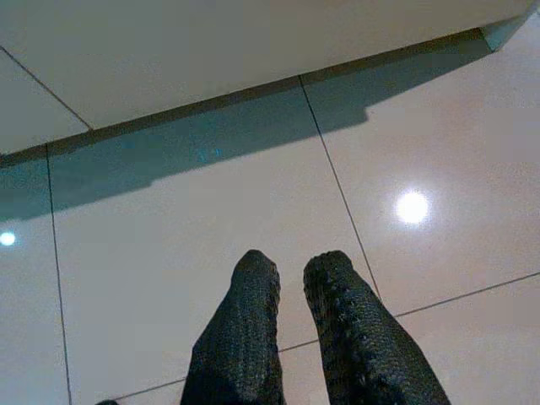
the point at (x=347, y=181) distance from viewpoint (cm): 67
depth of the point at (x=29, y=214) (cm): 68
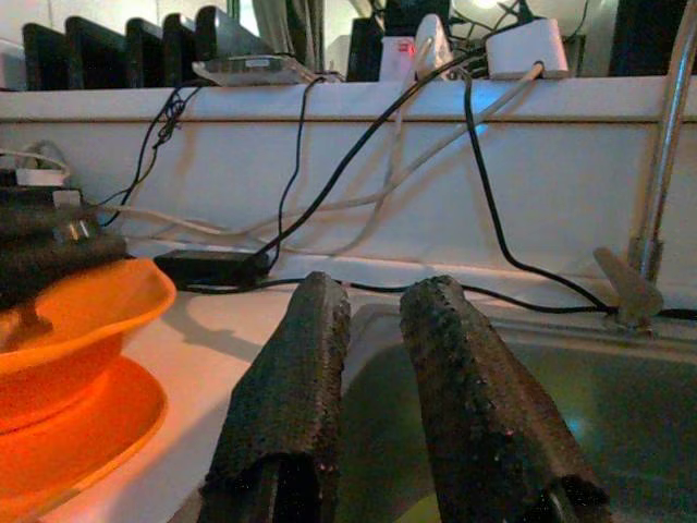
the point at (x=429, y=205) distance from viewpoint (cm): 49
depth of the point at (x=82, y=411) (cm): 25
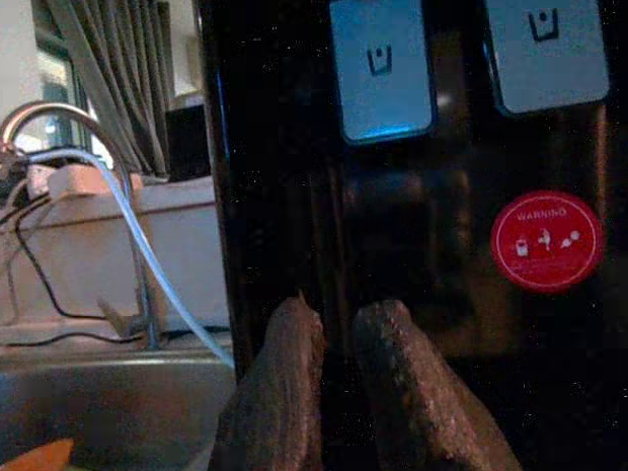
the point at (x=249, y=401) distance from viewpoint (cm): 7
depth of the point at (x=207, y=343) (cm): 27
